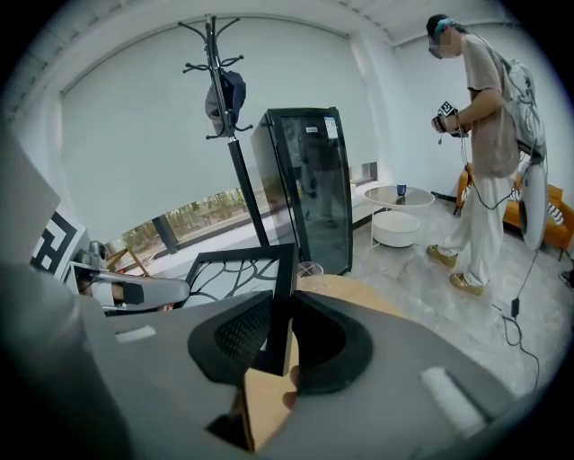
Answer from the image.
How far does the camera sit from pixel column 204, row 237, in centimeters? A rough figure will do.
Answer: 107 cm.
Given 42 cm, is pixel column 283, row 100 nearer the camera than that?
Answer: No.
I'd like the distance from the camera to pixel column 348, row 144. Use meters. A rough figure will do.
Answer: 1.16 m.
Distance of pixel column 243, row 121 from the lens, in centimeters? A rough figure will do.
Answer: 78 cm.
